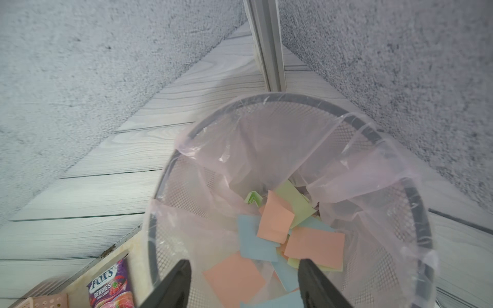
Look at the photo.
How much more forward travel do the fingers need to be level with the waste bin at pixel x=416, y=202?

3.5 cm

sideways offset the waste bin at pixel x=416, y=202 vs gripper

12.1 cm right

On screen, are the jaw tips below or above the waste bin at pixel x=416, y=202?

below

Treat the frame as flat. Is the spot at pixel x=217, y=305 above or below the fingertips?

below

